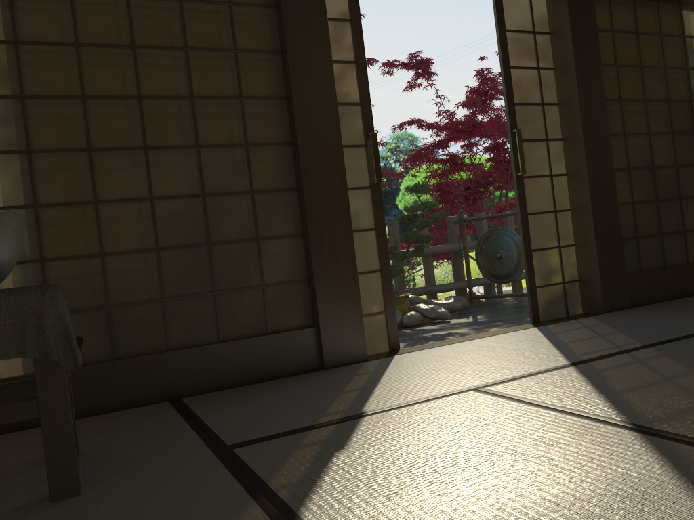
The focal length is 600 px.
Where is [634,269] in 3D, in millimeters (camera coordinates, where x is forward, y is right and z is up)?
(4310, 2058, -70)

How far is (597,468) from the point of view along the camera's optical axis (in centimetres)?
143

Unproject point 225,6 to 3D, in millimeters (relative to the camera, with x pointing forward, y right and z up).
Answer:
(3151, -638, 1331)

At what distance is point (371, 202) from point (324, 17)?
106 cm

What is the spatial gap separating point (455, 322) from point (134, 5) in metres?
3.58

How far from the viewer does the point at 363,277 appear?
11.6 ft

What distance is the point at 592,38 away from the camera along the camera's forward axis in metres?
4.12

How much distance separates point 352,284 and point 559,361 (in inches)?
44.9

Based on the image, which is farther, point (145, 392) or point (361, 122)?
point (361, 122)

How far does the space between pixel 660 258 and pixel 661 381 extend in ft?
8.62

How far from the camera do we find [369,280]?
355cm

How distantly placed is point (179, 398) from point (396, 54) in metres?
8.98

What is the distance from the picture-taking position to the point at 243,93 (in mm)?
3169

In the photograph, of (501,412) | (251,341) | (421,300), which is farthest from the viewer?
(421,300)

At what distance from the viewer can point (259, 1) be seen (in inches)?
127

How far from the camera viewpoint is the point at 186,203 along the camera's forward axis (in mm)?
3021

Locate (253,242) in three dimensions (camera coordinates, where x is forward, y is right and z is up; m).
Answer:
(3.15, -0.49, 0.09)

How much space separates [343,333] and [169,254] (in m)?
1.00

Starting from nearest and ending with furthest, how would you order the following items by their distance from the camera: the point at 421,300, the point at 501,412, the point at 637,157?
1. the point at 501,412
2. the point at 637,157
3. the point at 421,300

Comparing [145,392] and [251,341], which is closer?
[145,392]

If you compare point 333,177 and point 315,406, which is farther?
point 333,177

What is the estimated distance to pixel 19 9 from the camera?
9.02 feet

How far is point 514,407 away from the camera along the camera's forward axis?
6.63ft
